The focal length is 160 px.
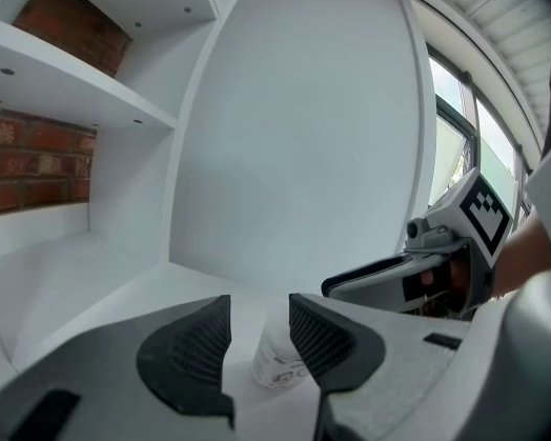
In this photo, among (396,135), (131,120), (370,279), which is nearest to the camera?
(370,279)

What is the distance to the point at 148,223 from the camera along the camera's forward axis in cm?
22.7

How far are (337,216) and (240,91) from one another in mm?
598

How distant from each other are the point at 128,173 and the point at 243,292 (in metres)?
0.297

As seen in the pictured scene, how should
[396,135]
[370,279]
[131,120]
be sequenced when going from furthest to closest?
1. [396,135]
2. [131,120]
3. [370,279]

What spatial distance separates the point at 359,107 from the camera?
20.01 inches

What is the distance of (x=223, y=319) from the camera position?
82 mm

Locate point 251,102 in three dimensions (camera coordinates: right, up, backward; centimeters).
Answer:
(-8.0, 43.5, -50.0)

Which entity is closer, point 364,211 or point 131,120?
point 131,120

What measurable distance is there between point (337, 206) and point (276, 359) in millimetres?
545

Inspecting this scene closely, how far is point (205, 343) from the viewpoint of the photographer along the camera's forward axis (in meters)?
0.061

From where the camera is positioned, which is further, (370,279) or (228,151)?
(228,151)

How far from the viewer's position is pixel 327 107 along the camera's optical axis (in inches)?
20.00

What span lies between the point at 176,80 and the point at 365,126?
2.053ft

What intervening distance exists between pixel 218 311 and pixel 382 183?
68.9cm

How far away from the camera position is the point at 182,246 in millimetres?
589

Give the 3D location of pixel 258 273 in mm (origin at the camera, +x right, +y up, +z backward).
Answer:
(-67, -210, -612)

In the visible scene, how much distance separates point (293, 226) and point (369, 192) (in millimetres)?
323

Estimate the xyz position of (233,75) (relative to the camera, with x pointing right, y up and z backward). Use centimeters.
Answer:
(-15.1, 56.9, -47.7)

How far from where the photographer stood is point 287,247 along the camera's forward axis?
0.595 meters

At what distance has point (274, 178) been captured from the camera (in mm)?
550

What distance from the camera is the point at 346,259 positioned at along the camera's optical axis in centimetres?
60.9
